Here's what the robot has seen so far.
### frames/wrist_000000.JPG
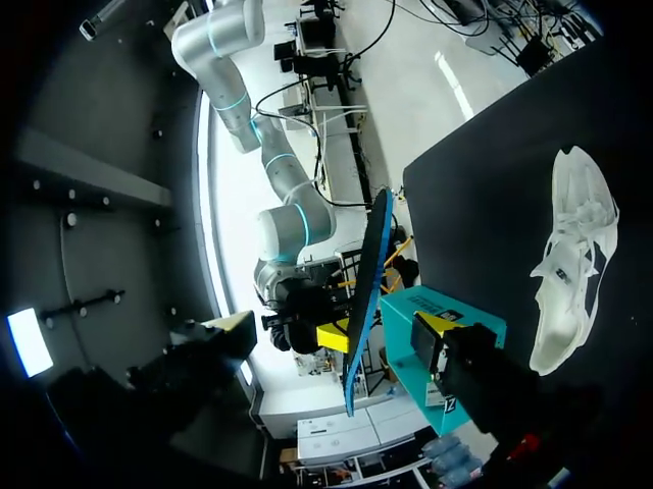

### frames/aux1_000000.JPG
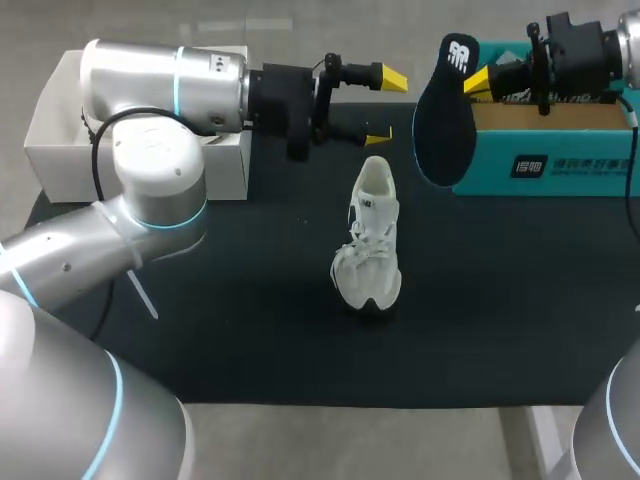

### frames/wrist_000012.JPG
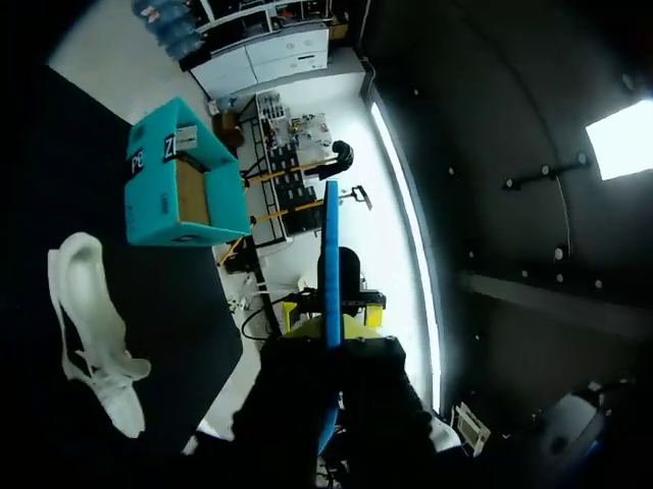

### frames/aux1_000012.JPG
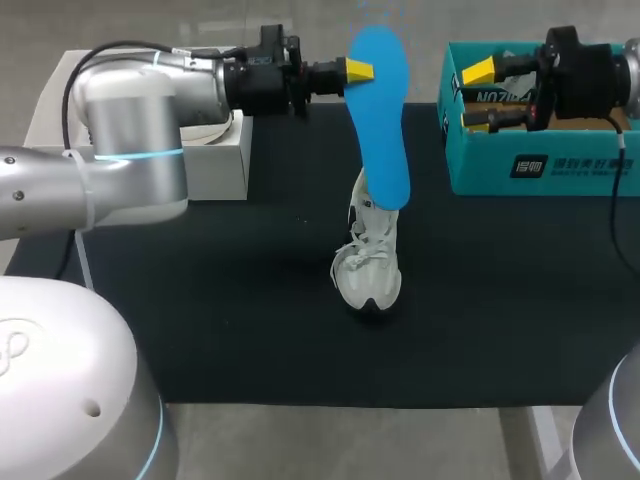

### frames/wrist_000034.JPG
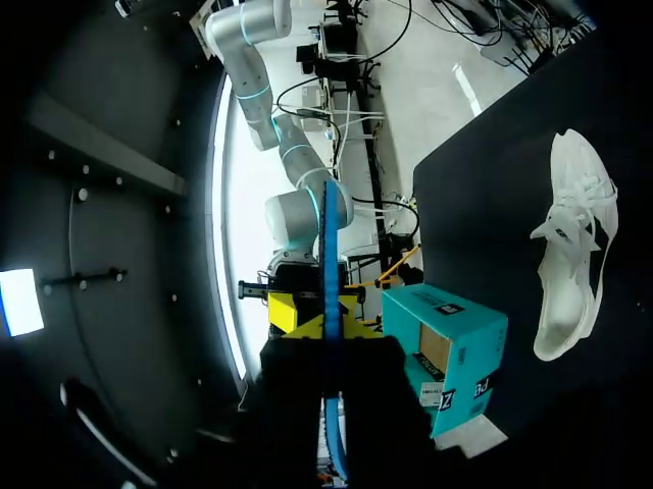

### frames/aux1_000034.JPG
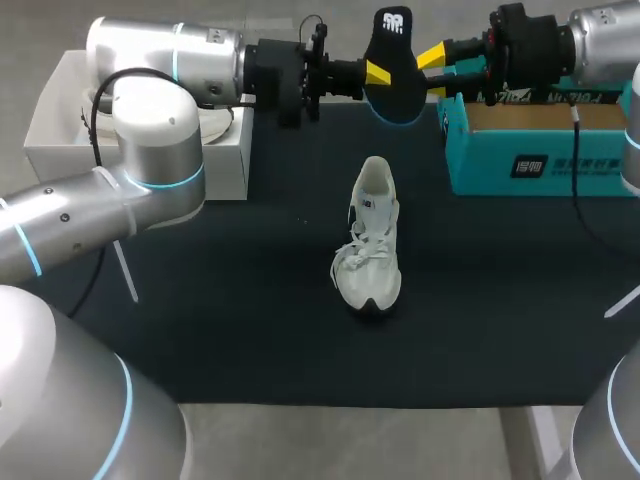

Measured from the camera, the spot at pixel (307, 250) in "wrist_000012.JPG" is 3.18 m away.
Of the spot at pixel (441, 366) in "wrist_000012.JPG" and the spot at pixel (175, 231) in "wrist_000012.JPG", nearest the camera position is the spot at pixel (175, 231) in "wrist_000012.JPG".
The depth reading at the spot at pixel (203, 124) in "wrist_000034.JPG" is 2.80 m.
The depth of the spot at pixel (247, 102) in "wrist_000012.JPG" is 2.72 m.
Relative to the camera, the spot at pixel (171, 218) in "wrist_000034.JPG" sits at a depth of 2.67 m.
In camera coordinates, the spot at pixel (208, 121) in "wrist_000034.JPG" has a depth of 2.82 m.
